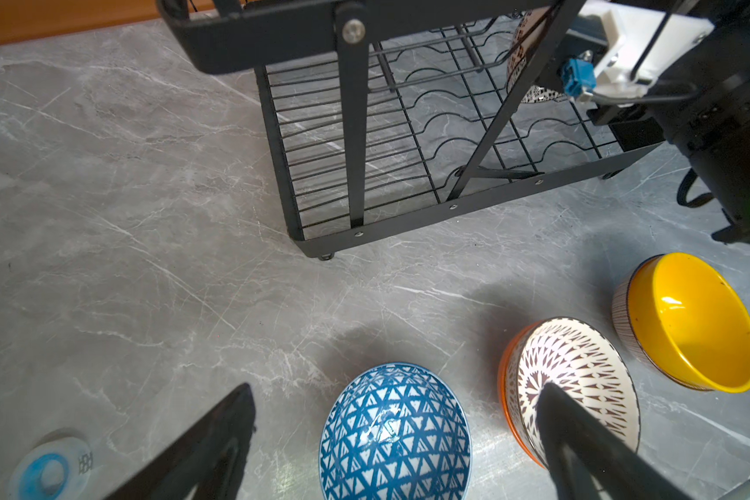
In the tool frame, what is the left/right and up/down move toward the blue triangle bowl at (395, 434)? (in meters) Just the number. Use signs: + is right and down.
(-0.003, +0.183)

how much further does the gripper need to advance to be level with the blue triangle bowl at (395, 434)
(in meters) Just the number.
0.097

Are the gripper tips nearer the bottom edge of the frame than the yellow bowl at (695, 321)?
yes

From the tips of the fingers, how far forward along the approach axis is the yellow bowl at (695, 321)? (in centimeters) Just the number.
15.8

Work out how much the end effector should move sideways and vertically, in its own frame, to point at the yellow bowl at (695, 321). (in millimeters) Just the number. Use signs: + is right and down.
(+293, +115)

